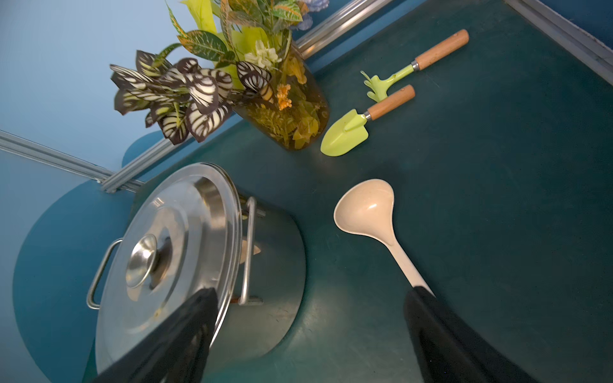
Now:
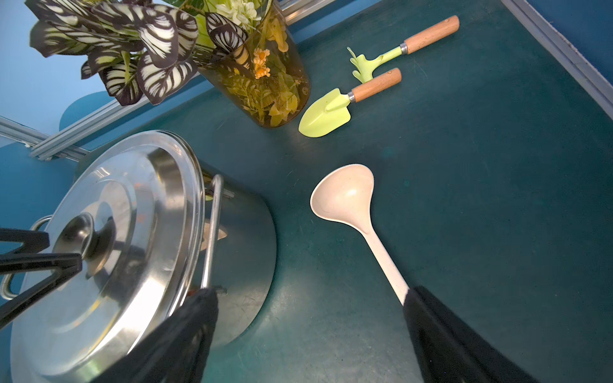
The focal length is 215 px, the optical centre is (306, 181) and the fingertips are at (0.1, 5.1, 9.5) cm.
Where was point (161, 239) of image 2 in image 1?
[208, 254]
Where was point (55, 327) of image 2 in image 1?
[129, 329]
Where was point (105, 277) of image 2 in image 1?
[165, 288]
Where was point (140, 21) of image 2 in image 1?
[190, 82]
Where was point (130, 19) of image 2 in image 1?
[183, 82]
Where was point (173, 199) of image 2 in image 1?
[217, 219]
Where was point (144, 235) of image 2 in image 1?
[195, 251]
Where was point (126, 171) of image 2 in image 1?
[178, 199]
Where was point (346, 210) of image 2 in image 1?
[369, 223]
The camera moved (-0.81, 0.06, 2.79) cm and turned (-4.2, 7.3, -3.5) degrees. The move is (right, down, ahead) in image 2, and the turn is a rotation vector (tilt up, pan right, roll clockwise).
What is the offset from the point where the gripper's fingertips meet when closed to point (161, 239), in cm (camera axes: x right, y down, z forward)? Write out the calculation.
Same point in image 1: (208, 254)
Lens distortion: small
Corrected for the turn = (208, 254) rotated by (4.2, -7.3, 3.5) degrees = (171, 234)
Parallax in x = 171 - 161 = 10 px
Pixels from centre = 171 - 306 = -135 px
Depth = (focal length * move right - pixels from centre * move ahead) / parallax = (215 * (-0.81) - (-135) * 2.79) / 10 = (-174.15 - (-376.65)) / 10 = 202.5 / 10 = 20.2 cm
Right of the camera ~ -13.6 cm
Down from the camera ~ 5.2 cm
Offset = (right, down, depth) - fingertips = (-13.6, 5.2, 20.2) - (0.1, 5.1, 9.5) = (-13.7, 0.1, 10.7) cm
If I closed now, would that point be between the fingertips? no
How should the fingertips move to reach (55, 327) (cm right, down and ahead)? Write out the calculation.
Same point in image 1: (129, 329)
Lens distortion: small
Corrected for the turn = (129, 329) rotated by (4.2, -7.3, 3.5) degrees = (78, 311)
Parallax in x = 78 - 55 = 23 px
Pixels from centre = 78 - 306 = -228 px
Depth = (focal length * move right - pixels from centre * move ahead) / parallax = (215 * (-0.81) - (-228) * 2.79) / 23 = (-174.15 - (-636.12)) / 23 = 461.97 / 23 = 20.1 cm
Right of the camera ~ -23.4 cm
Down from the camera ~ 12.8 cm
Offset = (right, down, depth) - fingertips = (-23.4, 12.8, 20.1) - (0.1, 5.1, 9.5) = (-23.5, 7.7, 10.6) cm
If I closed now, would that point be between the fingertips? no
